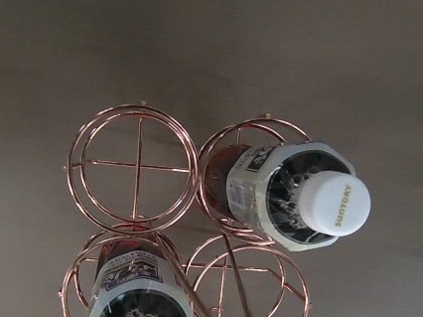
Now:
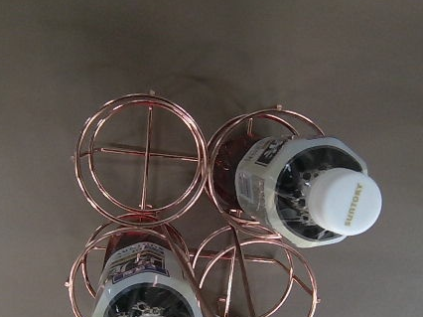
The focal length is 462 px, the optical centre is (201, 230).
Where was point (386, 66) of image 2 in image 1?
[385, 129]
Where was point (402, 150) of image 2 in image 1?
[393, 205]
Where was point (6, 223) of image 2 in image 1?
[35, 233]
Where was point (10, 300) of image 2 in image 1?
[31, 302]
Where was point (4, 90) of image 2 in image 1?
[47, 119]
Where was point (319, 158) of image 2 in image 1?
moved
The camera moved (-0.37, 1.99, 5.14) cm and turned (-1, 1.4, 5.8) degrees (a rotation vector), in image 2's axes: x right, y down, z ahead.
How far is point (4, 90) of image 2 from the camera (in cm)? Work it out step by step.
Match in image 1: (47, 119)
Lens distortion: small
With the camera's turn undone = (47, 119) rotated by (1, -1.4, -5.8) degrees = (23, 126)
Disparity in y = 126 - 90 = 36 px
Pixels from centre = 126 - 230 = -104 px
Depth = (focal length * move down - pixels from centre * move ahead) / disparity = (462 * 1.99 - (-104) * 5.14) / 36 = (919.38 - (-534.56)) / 36 = 1453.94 / 36 = 40.4 cm
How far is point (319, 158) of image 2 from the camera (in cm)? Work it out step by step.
Match in image 1: it moved, so can't triangulate
Estimated depth ~ 24.3 cm
